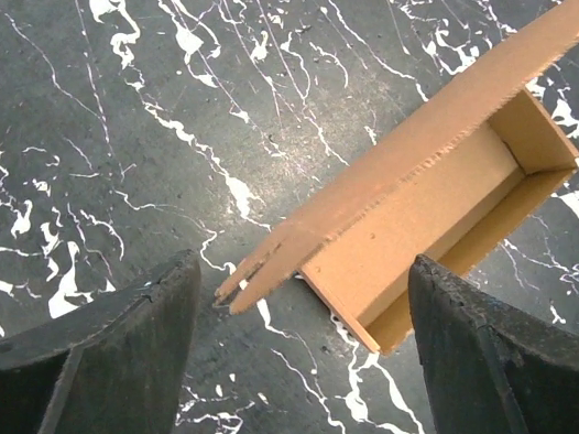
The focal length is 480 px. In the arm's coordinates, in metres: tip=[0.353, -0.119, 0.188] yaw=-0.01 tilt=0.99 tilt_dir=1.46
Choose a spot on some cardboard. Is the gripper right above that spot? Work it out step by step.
Cardboard: at (469, 164)
Where the gripper would land: (266, 259)
Error right in the image ≈ 0.144 m
Error up in the image ≈ 0.068 m
Image right, in the arm's axes = (cos(yaw), sin(yaw)) = (cos(-0.01), sin(-0.01)) = (1.000, -0.010)
Image up, in the arm's axes = (-sin(yaw), cos(yaw)) = (0.010, 1.000)
Move = error right * image right + error up * image up = 0.144 * (1.000, -0.010) + 0.068 * (0.010, 1.000) = (0.145, 0.067) m
Target = tip + move = (0.353, -0.119) + (0.145, 0.067) = (0.498, -0.052) m
Length of the move = sqrt(0.145^2 + 0.067^2) = 0.160 m
Lined up (within 0.02 m)? 0.160 >= 0.02, so no
